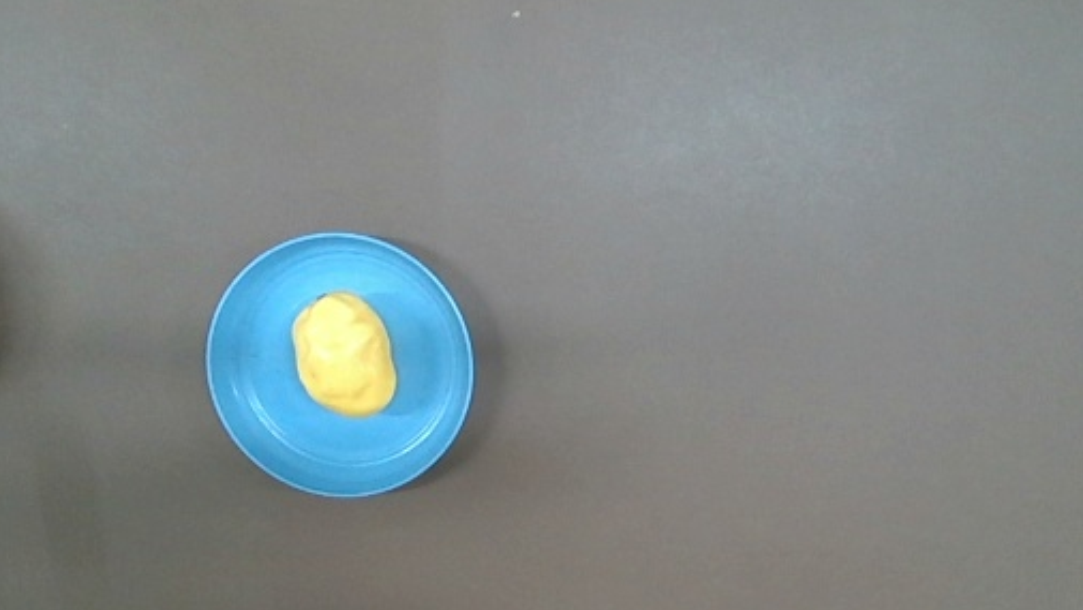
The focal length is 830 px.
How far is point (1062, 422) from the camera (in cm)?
62.6
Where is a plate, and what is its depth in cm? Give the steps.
Position in the image: (429, 384)
Opposite edges: (206, 366), (474, 366)
Apparent span = 474 - 206 = 268 px
Real span ≈ 19.9 cm
Depth = focal length * real span / apparent span = 830 * 19.9 / 268 = 61.6 cm
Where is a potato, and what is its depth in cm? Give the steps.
Position in the image: (345, 356)
Opposite edges: (331, 294), (356, 416)
Apparent span = sqrt((356 - 331)^2 + (416 - 294)^2) = 125 px
Real span ≈ 8.7 cm
Depth = focal length * real span / apparent span = 830 * 8.7 / 125 = 57.8 cm
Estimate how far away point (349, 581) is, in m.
0.654
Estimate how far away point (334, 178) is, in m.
0.610
